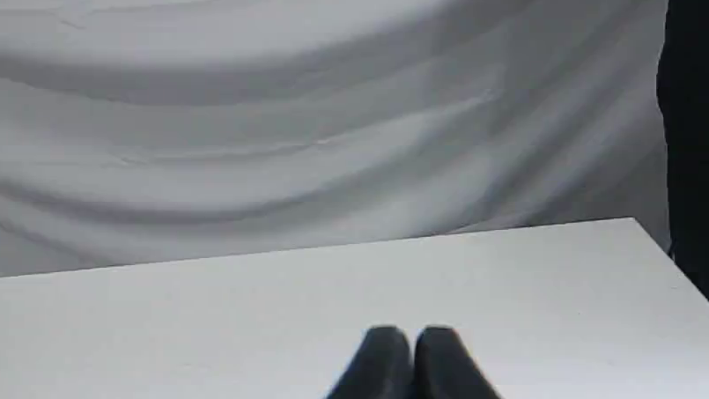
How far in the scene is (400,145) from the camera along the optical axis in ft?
4.133

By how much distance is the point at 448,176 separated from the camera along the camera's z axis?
4.221ft

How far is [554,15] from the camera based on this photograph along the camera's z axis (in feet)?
3.814

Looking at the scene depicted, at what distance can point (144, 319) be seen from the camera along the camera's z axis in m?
0.617

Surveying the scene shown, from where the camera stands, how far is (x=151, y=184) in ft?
4.188

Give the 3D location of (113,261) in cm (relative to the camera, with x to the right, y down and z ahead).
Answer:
(-38.7, 9.9, 133.3)

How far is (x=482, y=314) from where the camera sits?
0.574m

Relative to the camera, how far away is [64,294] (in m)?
0.669

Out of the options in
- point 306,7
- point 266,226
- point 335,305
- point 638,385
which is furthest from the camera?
point 266,226

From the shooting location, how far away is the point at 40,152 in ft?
4.097

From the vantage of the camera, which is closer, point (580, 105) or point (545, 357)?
point (545, 357)

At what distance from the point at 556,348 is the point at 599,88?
792 mm

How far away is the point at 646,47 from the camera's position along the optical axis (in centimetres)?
120.5

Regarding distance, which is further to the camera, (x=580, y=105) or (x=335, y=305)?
(x=580, y=105)

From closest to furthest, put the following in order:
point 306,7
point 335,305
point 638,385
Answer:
point 638,385 → point 335,305 → point 306,7

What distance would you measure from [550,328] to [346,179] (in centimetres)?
76.4

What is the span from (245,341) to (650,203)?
0.925 meters

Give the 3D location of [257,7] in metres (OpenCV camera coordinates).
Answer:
(-0.137, -0.273, 1.155)

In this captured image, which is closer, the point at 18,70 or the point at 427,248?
the point at 427,248

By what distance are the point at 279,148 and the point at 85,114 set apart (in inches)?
11.22

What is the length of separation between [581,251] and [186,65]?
72.6 cm

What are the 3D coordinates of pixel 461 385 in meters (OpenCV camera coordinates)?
(0.013, 0.022, 0.096)

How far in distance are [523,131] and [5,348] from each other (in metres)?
0.855
